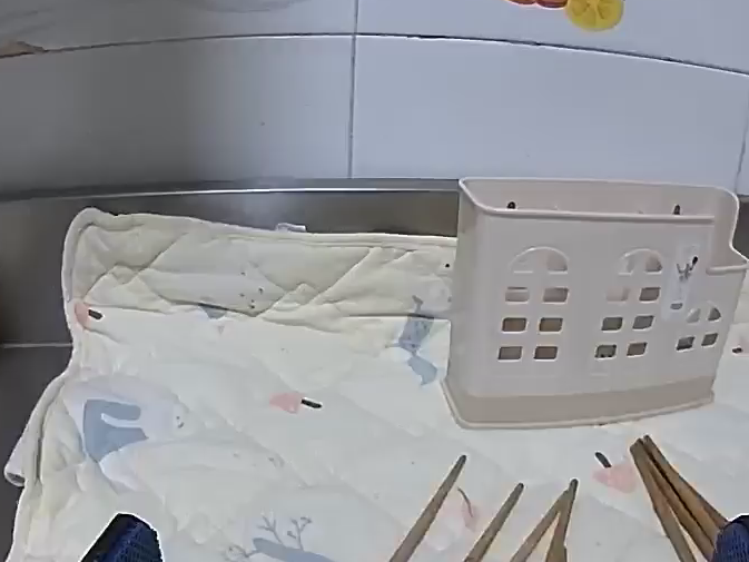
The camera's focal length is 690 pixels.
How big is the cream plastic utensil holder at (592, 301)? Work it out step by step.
Physical span ≈ 15.9 cm
Edge pixels: (592, 424), (600, 180)
Apparent span = sqrt((600 - 592)^2 + (424 - 180)^2) = 244 px
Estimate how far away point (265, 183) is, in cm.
48.3
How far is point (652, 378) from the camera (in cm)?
43.7
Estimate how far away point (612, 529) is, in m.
0.352
